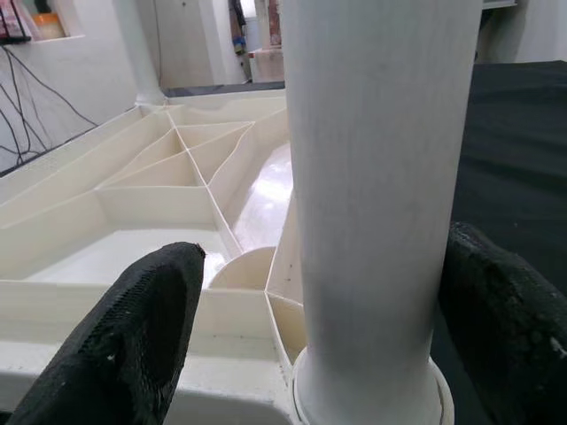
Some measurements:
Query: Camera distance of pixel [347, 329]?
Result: about 3.3 inches
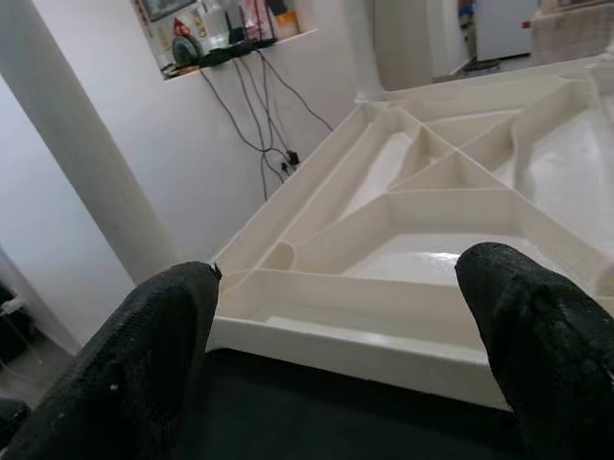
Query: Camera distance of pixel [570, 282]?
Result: about 2.9 inches
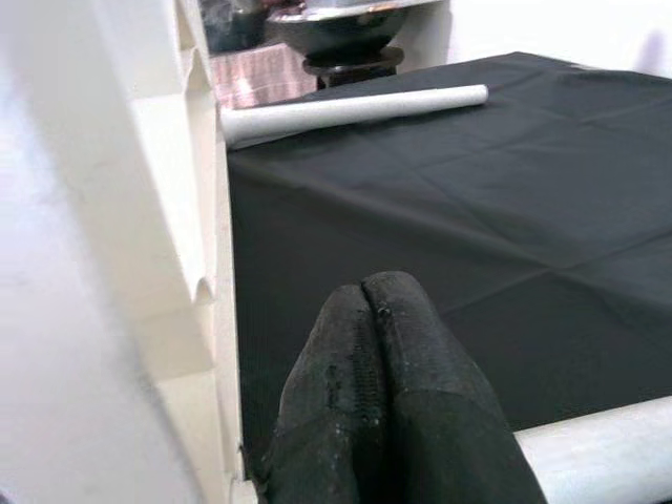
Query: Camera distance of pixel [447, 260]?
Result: about 11.8 inches
